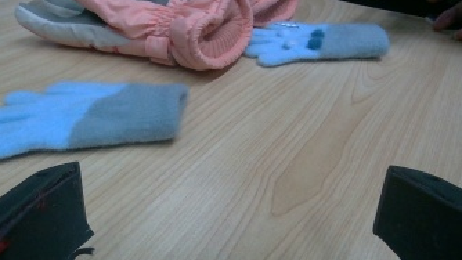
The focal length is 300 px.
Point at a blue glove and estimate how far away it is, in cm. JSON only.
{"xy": [291, 42], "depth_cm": 27.1}
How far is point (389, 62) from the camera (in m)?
0.267
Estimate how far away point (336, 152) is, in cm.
18.2
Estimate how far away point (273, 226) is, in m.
0.144
